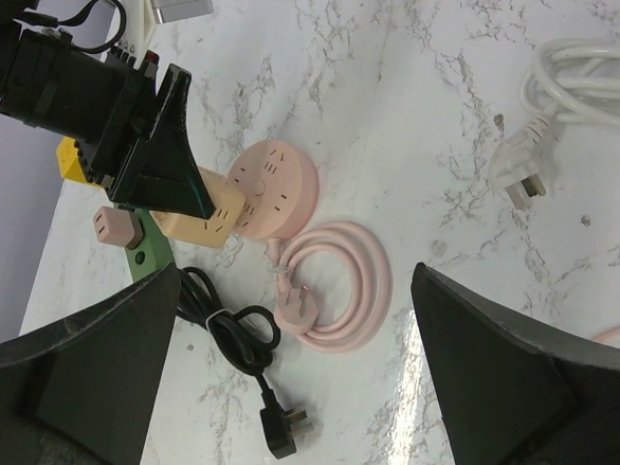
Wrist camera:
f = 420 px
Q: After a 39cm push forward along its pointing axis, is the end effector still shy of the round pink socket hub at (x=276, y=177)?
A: No
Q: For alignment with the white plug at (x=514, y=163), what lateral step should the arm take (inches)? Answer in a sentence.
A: Centering the tool tip on the white plug at (x=514, y=163) calls for a sideways translation of 5.7in right.
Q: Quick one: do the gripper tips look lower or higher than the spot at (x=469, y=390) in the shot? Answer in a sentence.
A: In the shot, the gripper tips appear higher than the spot at (x=469, y=390).
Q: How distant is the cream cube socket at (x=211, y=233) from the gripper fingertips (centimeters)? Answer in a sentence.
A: The cream cube socket at (x=211, y=233) sits 22.3cm from the gripper's fingertips.
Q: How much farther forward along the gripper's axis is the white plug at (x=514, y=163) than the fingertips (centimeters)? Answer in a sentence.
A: The approach-axis offset between the TCP and the white plug at (x=514, y=163) is 12.1cm.
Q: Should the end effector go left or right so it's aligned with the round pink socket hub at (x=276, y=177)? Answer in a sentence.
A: Measured against the claw, the round pink socket hub at (x=276, y=177) lies left.
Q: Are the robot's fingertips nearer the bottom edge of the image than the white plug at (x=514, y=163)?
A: Yes.
